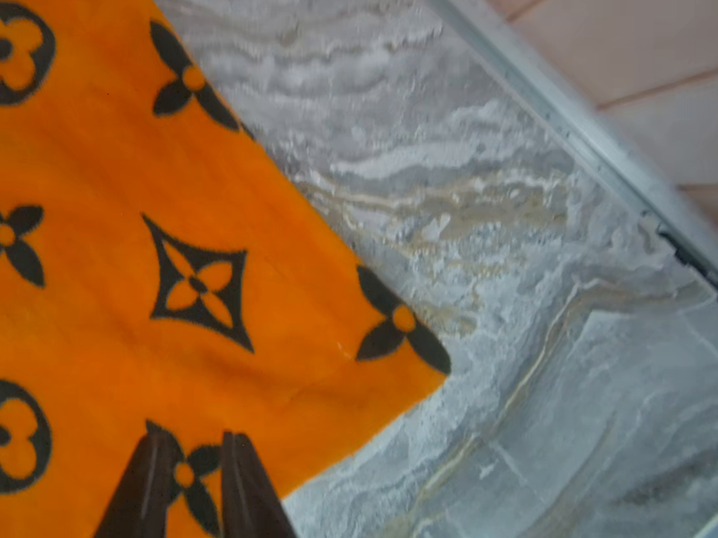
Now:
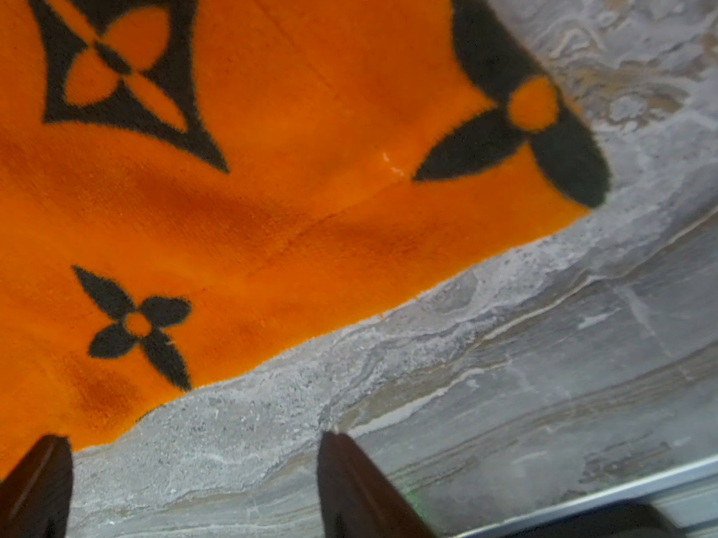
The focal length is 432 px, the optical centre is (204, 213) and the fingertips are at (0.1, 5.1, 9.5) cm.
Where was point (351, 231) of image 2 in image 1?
[326, 394]
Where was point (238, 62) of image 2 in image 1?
[263, 291]
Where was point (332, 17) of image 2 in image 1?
[305, 272]
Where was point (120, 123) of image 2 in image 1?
[194, 320]
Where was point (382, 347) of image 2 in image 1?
[358, 499]
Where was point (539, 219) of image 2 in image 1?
[423, 382]
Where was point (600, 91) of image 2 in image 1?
[436, 316]
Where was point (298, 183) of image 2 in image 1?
[293, 361]
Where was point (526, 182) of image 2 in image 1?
[411, 359]
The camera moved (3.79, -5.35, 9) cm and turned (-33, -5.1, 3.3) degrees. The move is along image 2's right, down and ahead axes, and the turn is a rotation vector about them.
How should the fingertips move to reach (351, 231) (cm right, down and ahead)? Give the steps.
In image 1: (326, 394)
Lens distortion: small, but non-square pixels can throw off triangulation
Depth: about 12.9 cm
Right of the camera = (x - centre x) * depth / focal length = (351 - 204) * 12.9 / 432 = 4.4 cm
Down from the camera = (y - centre y) * depth / focal length = (231 - 213) * 12.9 / 432 = 0.5 cm
From the fingertips = (right, down, depth) - fingertips = (4.4, 0.5, 12.9) - (0.1, 5.1, 9.5) = (4.3, -4.6, 3.4) cm
Would closing now pinch that exact spot? no
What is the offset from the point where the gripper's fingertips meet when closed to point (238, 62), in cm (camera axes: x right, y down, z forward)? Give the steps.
In image 1: (263, 291)
Lens distortion: small
Corrected for the turn = (263, 291) rotated by (33, 5.1, -3.3) degrees = (306, 25)
Shift in x = 306 - 238 = 68 px
Pixels from centre = 306 - 204 = 102 px
Depth = (focal length * move right - pixels from centre * move ahead) / shift = (432 * 3.79 - 102 * 9) / 68 = (1637.28 - 918) / 68 = 719.28 / 68 = 10.6 cm
Right of the camera: about 0.8 cm
Down from the camera: about -3.4 cm
From the fingertips = (right, down, depth) - fingertips = (0.8, -3.4, 10.6) - (0.1, 5.1, 9.5) = (0.7, -8.5, 1.1) cm
Would closing now pinch that exact spot? no
